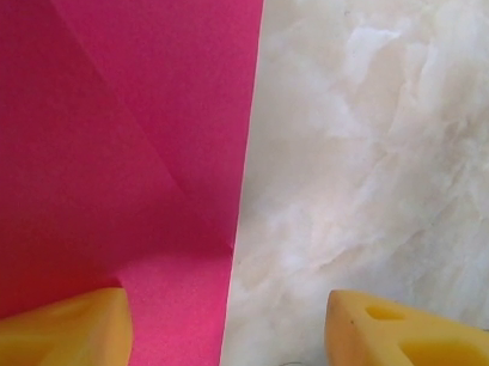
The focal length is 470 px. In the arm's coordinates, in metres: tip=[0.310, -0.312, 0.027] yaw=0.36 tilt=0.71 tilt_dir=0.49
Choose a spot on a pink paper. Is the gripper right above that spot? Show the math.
Pink paper: at (89, 113)
Going straight down, the gripper lands at: (196, 285)
Gap right in the picture ≈ -0.019 m
Gap up in the picture ≈ 0.043 m
Picture right, in the arm's axes = (cos(yaw), sin(yaw)) = (cos(0.36), sin(0.36)) = (0.936, 0.352)
Picture up, in the arm's axes = (-sin(yaw), cos(yaw)) = (-0.352, 0.936)
Move = gap right × picture right + gap up × picture up = -0.019 × (0.936, 0.352) + 0.043 × (-0.352, 0.936) = (-0.033, 0.034) m
Target = tip + move = (0.310, -0.312) + (-0.033, 0.034) = (0.277, -0.278) m
Length of the move = √((-0.033)² + 0.034²) = 0.047 m
Lined up (within 0.02 m)? 0.047 ≥ 0.02, so no
